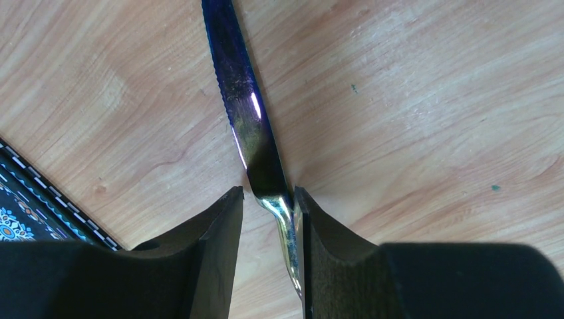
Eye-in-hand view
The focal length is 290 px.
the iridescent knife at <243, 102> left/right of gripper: left
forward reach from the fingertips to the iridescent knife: 2.3 cm
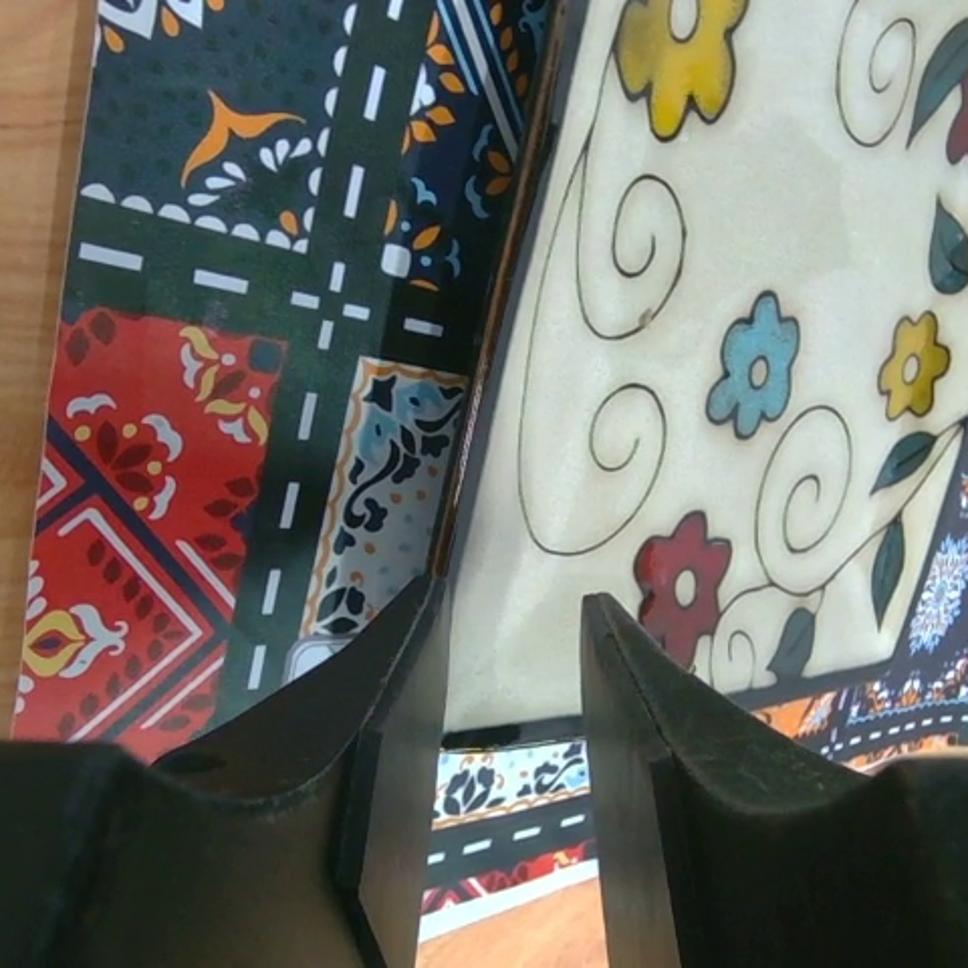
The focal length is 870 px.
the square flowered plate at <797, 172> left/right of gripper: right
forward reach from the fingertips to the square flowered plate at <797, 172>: 11.0 cm
